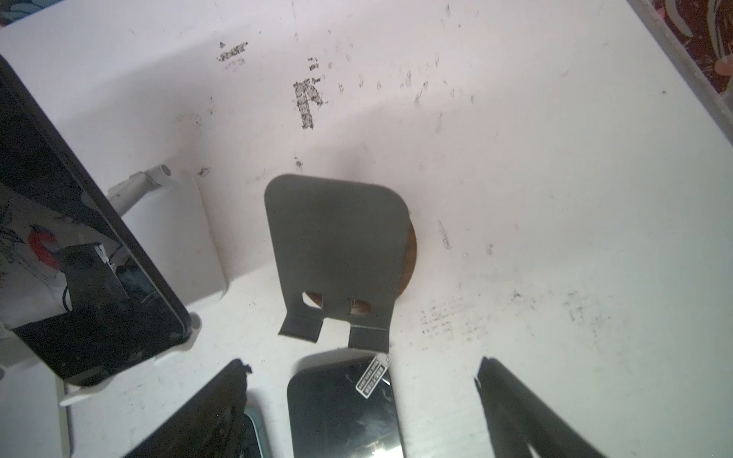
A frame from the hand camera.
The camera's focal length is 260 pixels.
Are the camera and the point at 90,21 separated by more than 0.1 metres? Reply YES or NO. YES
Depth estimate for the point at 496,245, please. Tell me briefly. Roughly 0.189 metres from the viewpoint.
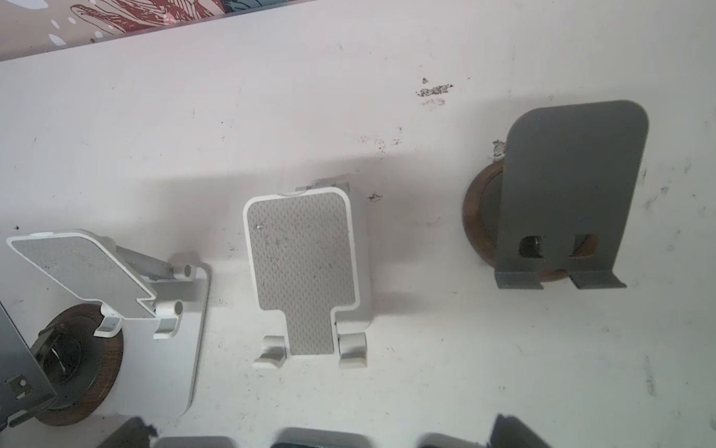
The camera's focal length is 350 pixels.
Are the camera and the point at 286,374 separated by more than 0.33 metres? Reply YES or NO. NO
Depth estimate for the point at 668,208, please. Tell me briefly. Roughly 0.264 metres from the viewpoint.
